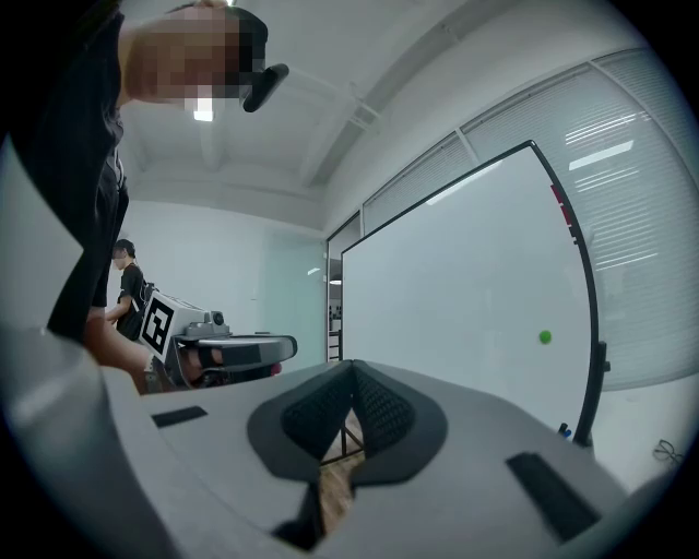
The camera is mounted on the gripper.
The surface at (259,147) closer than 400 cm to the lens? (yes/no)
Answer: yes
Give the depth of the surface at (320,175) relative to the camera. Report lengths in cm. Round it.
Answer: 258 cm.
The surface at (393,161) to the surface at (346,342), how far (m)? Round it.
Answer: roughly 1.60 m
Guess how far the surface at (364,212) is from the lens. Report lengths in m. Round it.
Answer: That's 1.68 m.
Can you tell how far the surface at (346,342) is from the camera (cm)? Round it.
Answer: The surface at (346,342) sits about 109 cm away.
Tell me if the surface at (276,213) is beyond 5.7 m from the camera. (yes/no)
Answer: no
